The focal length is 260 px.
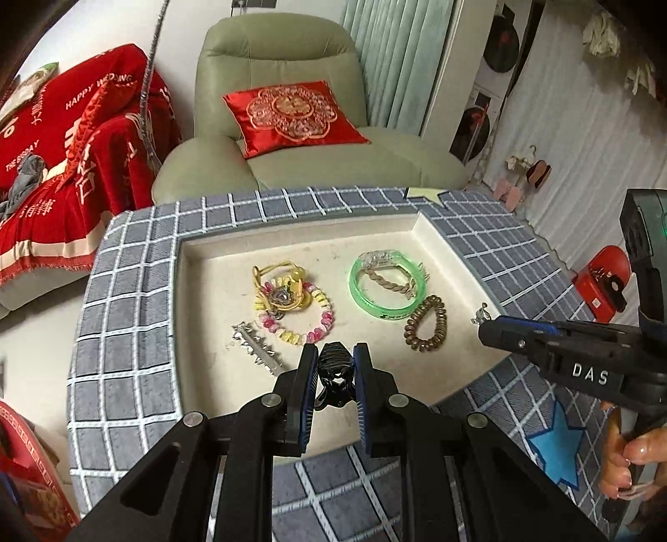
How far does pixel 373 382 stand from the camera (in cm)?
9.0

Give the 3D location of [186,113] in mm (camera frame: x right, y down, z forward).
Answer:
(-814, -934, 986)

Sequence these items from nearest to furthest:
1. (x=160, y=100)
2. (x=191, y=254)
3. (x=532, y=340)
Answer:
(x=532, y=340) < (x=191, y=254) < (x=160, y=100)

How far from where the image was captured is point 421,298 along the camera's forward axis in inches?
9.14

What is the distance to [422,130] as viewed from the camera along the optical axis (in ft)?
3.377

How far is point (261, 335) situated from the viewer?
201 mm

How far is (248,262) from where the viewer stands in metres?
0.252

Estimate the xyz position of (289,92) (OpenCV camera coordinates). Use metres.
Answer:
(-0.165, -0.681, 0.714)

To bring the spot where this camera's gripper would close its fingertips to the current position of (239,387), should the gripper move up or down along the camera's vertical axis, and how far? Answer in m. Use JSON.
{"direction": "down", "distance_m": 0.042}

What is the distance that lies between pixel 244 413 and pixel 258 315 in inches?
5.76

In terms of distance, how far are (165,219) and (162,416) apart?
0.251m

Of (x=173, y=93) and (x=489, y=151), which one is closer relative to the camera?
(x=173, y=93)

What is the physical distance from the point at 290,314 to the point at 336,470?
13.4 cm

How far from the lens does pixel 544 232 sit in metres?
1.683

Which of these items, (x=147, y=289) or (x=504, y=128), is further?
(x=504, y=128)

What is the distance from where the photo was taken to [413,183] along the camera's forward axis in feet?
2.227

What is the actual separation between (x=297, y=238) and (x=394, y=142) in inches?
30.09

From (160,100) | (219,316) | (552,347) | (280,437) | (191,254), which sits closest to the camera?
(280,437)

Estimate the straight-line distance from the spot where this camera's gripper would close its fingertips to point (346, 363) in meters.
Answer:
0.018

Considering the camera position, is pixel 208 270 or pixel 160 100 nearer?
pixel 208 270

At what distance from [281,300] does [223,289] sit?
6.0 centimetres

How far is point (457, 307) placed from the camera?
0.854 feet

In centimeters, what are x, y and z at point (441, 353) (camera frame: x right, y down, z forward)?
(9.7, 6.3, 21.9)

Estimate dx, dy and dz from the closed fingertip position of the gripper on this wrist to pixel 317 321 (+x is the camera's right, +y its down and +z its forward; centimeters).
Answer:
(-1.6, -0.4, 8.8)

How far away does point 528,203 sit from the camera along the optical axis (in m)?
1.731

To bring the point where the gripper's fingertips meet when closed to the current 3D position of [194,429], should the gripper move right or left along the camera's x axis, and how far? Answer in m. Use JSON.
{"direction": "left", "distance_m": 0.043}

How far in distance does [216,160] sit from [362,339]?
57.5 centimetres
